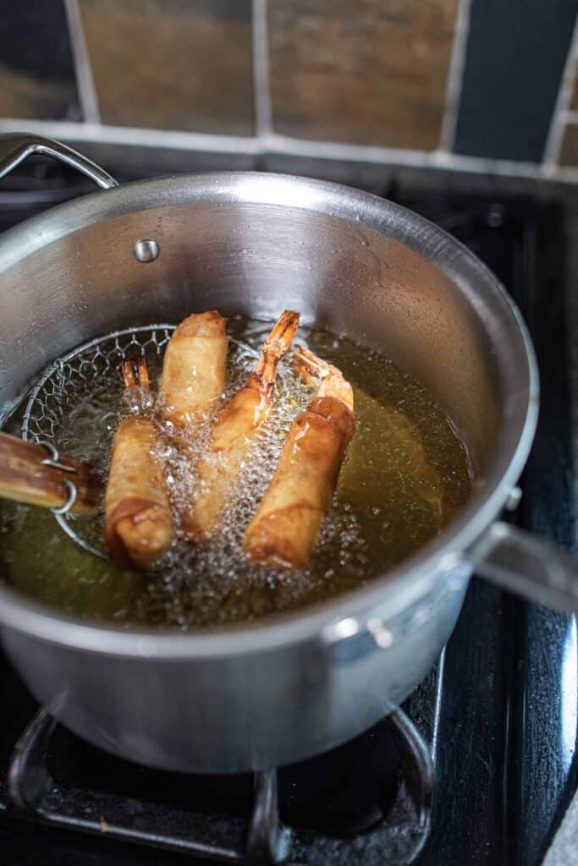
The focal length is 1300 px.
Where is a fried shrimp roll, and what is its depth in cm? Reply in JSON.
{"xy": [304, 469], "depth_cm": 56.2}
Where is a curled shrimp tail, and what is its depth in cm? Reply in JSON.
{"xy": [277, 347], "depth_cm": 61.5}
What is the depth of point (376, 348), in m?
0.658
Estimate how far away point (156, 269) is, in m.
0.655
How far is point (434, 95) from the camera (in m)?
0.810
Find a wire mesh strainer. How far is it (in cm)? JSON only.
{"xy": [87, 409], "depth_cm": 62.1}
